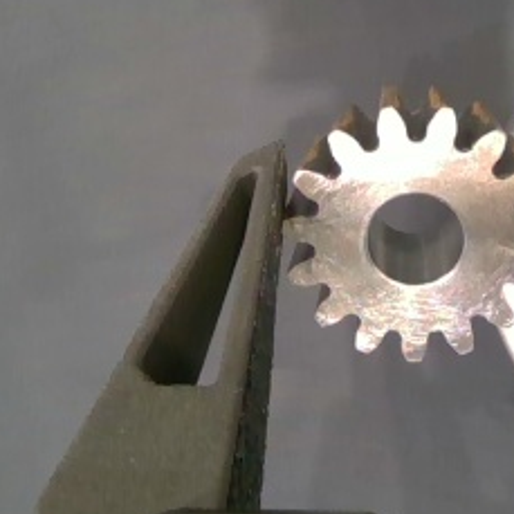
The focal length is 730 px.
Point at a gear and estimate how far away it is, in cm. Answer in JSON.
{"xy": [418, 279], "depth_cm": 12.1}
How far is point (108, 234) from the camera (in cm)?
19.0
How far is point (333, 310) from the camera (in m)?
0.12
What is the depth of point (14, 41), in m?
0.18
